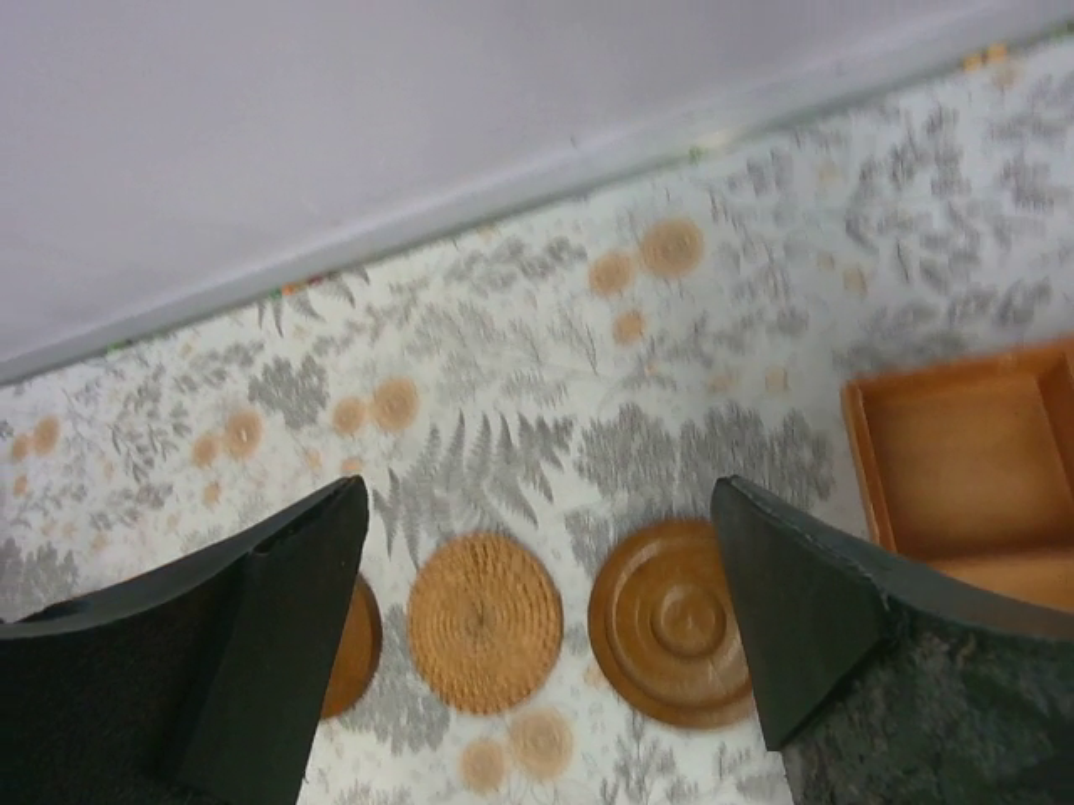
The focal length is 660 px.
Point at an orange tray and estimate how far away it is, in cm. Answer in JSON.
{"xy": [965, 462], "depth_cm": 31.6}
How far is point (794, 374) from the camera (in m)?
0.360
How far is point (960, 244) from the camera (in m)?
0.340
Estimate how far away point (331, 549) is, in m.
0.126
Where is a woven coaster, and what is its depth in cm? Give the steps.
Pixel: (485, 621)
Endpoints: (485, 530), (485, 713)
Apparent size = 713 - 530 = 183 px
True size ≈ 10.7 cm
Distance from the camera = focal length · true size / apparent size = 660 · 10.7 / 183 = 38.6 cm
